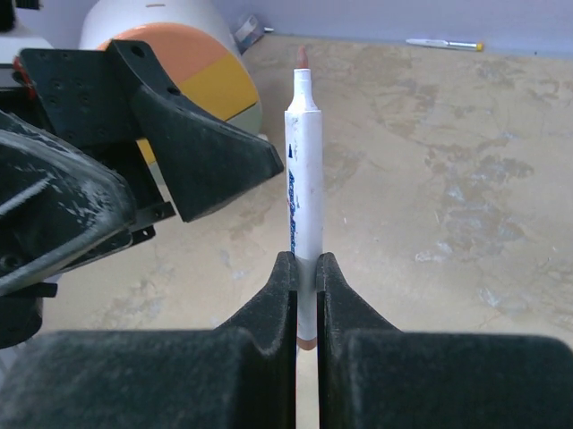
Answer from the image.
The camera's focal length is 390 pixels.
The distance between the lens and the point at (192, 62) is 484 mm.
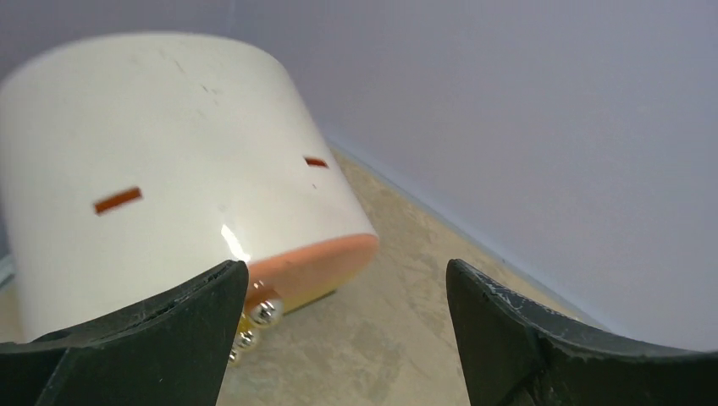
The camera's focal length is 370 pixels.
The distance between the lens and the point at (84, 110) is 195 mm.
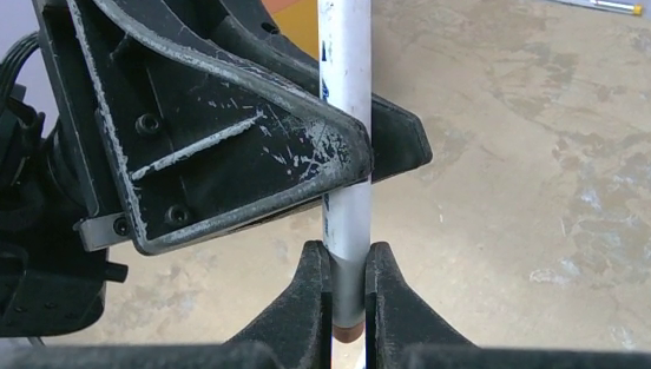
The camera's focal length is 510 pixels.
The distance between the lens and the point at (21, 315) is 258 mm.
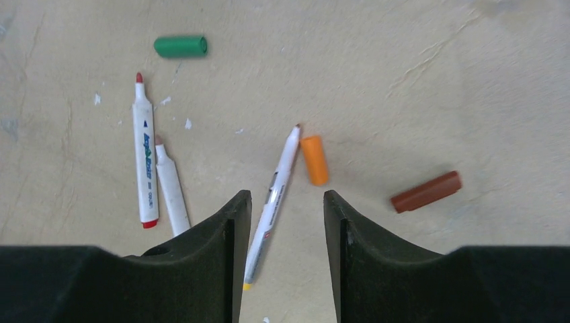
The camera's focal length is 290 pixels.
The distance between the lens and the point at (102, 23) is 191 mm.
